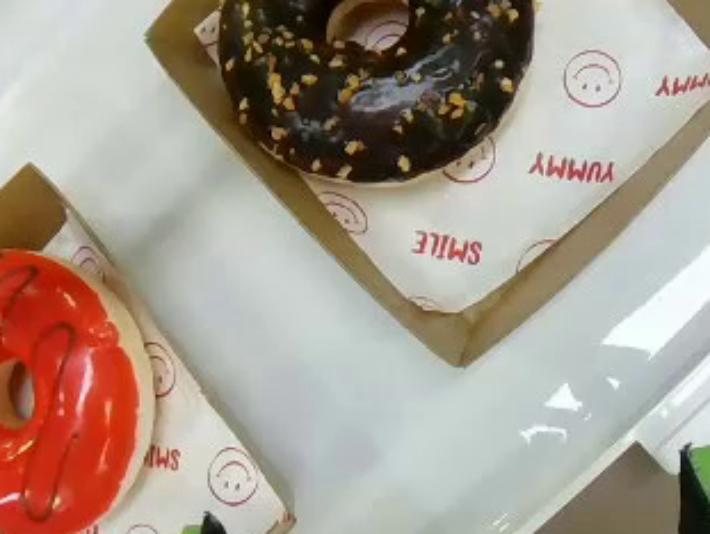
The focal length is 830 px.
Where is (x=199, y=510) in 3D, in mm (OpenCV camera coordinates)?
(-49, 77, 250)

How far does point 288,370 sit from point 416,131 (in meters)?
0.08

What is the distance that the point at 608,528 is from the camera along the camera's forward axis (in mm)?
232

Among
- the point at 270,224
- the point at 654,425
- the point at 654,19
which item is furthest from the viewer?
the point at 270,224

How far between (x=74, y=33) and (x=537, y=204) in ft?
0.57

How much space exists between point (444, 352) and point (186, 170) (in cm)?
10.3

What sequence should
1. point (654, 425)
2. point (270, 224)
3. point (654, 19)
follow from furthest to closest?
point (270, 224)
point (654, 19)
point (654, 425)

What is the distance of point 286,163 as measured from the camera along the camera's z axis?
23.0 cm

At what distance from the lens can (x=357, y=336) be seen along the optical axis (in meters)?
0.24

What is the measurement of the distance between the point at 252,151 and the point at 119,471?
0.11m

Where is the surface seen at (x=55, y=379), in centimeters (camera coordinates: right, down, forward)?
(-9.0, 3.5, 23.7)

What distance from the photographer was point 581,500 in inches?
9.22

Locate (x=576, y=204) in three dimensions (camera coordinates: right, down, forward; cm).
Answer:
(6.3, -1.8, 23.1)

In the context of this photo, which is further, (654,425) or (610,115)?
(610,115)

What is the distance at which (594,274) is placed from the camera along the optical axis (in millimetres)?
230

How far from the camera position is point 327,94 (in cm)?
21.8

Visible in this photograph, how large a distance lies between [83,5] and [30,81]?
34 millimetres

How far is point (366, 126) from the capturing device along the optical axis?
0.22 meters

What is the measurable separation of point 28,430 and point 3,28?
0.16 m

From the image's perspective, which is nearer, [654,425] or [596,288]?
[654,425]

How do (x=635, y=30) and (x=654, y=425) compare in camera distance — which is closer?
(x=654, y=425)

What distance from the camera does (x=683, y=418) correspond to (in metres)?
0.20

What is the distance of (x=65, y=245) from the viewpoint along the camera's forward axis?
263mm
